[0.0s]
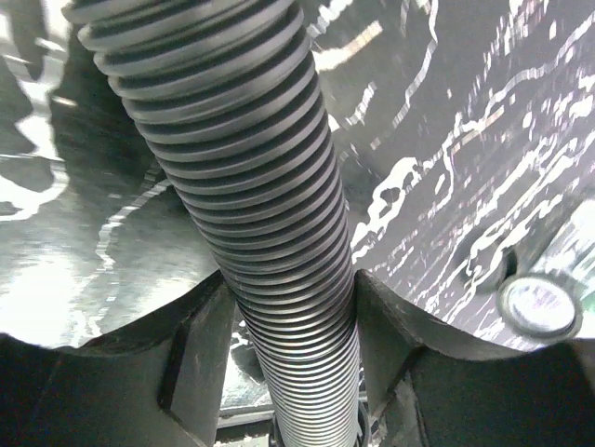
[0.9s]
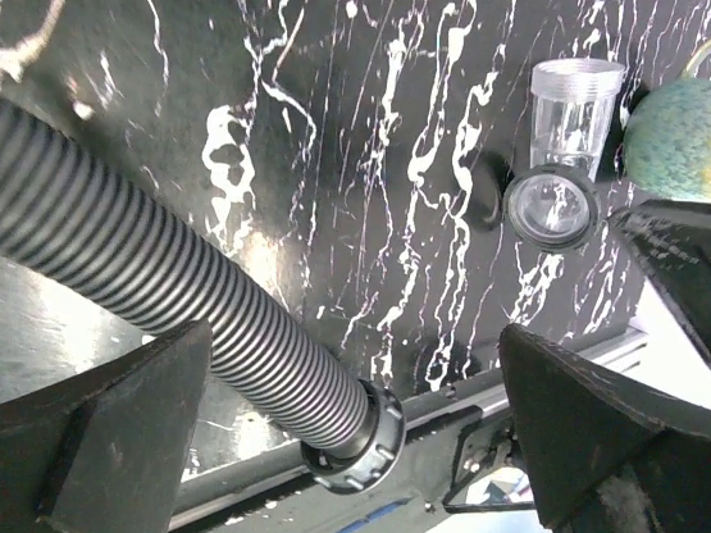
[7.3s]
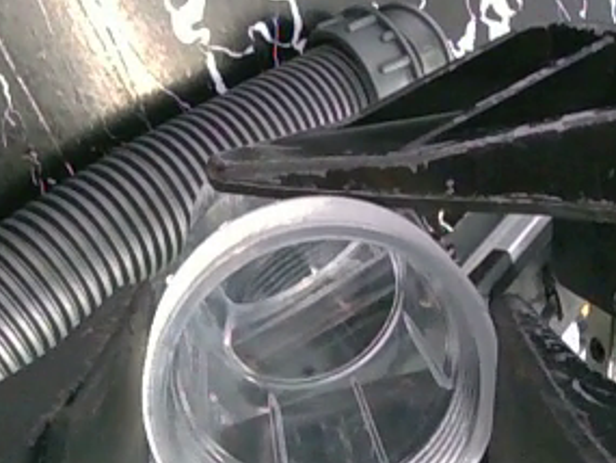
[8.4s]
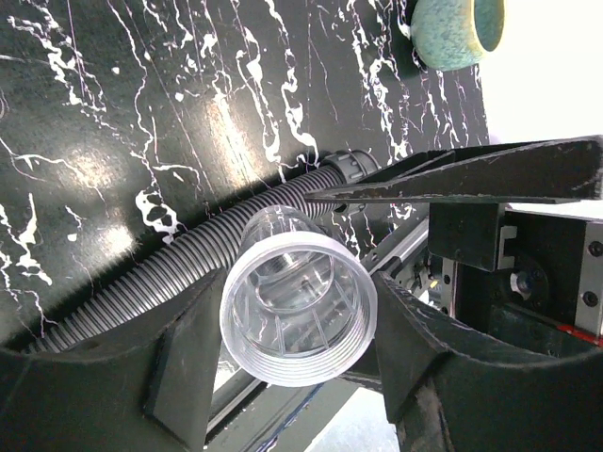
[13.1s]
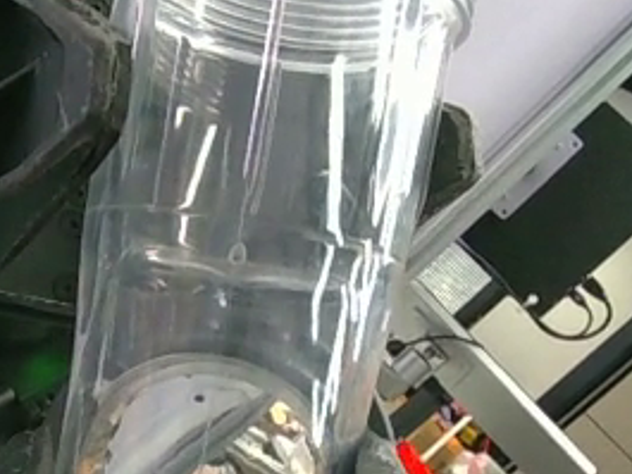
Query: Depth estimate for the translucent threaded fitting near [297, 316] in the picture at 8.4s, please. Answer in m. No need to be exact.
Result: It's about 0.16 m away.
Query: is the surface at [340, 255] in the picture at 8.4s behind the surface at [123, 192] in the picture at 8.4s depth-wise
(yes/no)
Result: no
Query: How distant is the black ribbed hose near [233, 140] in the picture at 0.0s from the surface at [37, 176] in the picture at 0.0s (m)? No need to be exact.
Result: It comes to 0.07 m.
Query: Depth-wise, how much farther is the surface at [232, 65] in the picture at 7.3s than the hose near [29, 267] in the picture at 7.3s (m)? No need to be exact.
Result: Roughly 0.08 m farther from the camera.
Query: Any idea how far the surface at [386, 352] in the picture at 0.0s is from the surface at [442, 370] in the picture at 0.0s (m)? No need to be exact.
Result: About 0.04 m, straight-line.
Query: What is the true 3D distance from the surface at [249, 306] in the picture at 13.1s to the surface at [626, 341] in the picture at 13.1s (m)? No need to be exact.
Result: Roughly 4.71 m.
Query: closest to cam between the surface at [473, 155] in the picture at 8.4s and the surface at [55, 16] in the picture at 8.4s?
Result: It's the surface at [473, 155] in the picture at 8.4s.
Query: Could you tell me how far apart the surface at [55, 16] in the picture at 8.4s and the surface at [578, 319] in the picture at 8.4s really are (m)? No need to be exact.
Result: About 0.34 m.
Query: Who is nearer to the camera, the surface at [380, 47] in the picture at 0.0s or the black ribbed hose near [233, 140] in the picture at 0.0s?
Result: The black ribbed hose near [233, 140] in the picture at 0.0s sits closer.
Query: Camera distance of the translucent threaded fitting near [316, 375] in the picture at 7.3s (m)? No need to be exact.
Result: 0.16 m, roughly.
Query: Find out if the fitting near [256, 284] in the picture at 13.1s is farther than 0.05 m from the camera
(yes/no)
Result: yes
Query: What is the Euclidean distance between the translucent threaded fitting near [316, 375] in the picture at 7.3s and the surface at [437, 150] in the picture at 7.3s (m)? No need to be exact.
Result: My estimate is 0.05 m.
